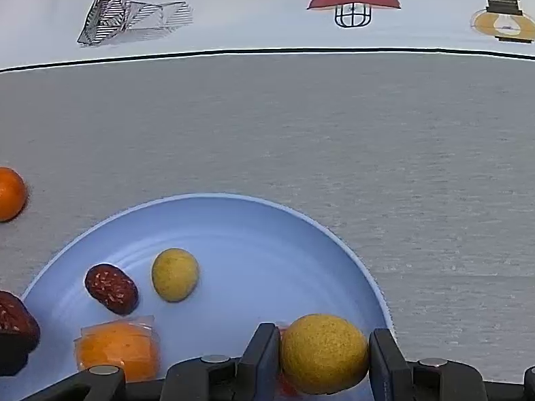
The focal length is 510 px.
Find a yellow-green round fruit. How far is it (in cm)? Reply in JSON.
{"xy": [324, 351], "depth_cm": 13.5}
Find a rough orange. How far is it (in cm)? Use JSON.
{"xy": [3, 191], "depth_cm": 29.9}
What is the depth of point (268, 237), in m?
0.274
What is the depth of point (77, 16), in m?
0.473
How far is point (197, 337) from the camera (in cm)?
25.0
